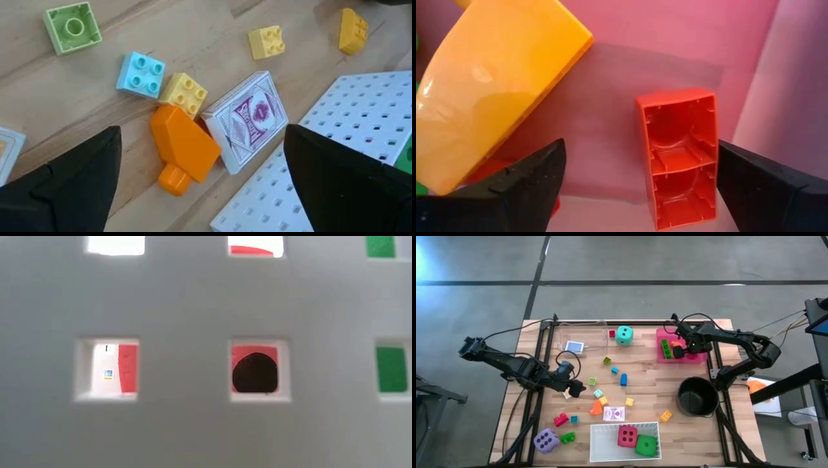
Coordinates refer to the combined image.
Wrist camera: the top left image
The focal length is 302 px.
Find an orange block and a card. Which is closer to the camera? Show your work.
Orange block: at (183, 148), depth ≈ 25.1 cm
Card: at (248, 119), depth ≈ 30.7 cm
Comparison: 25.1 < 30.7
Answer: orange block
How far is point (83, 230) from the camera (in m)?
0.074
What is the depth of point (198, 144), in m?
0.259
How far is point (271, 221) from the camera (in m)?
0.260
